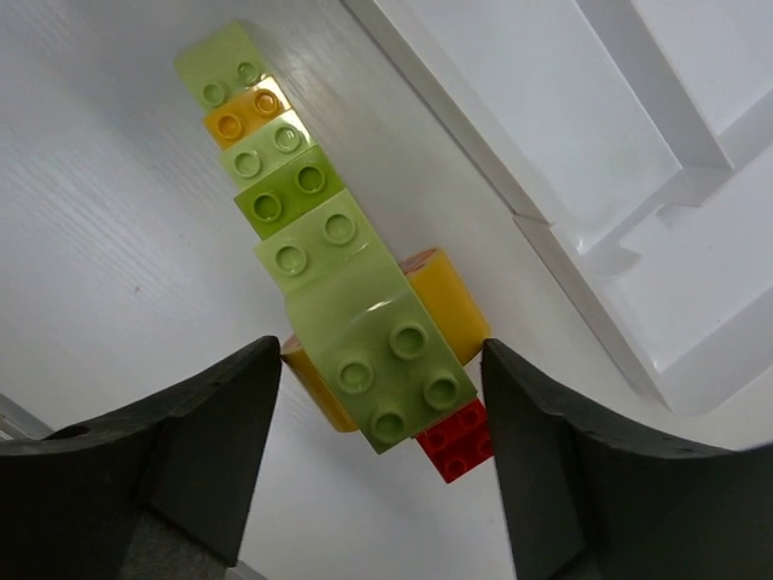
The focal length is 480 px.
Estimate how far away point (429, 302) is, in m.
0.137
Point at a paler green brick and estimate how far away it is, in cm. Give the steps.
Position in the image: (366, 331)
Edges: (296, 220), (427, 427)
Size in the image = sqrt((427 - 296)^2 + (427 - 220)^2) = 245 px
Real size: about 6.6 cm
Distance from the camera = focal length * real size / size in the image = 480 * 6.6 / 245 = 12.9 cm
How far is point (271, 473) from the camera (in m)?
0.260
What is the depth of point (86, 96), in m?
0.199
